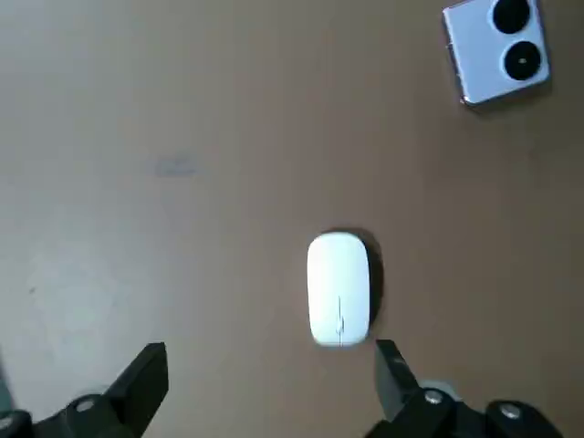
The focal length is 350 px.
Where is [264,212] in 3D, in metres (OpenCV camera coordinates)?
(-0.028, -0.008, 0.343)

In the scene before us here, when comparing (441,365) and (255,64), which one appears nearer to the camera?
(255,64)

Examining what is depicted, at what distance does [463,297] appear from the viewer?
0.350 m

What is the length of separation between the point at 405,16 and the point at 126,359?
433 millimetres

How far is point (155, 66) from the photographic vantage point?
325 millimetres

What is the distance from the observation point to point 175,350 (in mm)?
365

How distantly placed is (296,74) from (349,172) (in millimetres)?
102

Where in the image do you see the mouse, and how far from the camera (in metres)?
[339,288], 0.331 metres

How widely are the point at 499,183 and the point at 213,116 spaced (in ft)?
0.909

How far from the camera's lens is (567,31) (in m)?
0.313

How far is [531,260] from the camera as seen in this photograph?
0.343 meters

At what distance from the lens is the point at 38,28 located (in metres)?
0.323

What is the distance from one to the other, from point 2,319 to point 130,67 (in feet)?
0.957

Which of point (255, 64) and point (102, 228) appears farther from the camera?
point (102, 228)

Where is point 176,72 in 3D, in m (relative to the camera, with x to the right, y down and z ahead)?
(-0.108, -0.137, 0.325)

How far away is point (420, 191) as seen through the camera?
0.336 metres

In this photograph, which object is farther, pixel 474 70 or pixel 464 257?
pixel 464 257

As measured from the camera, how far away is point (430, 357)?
360 mm
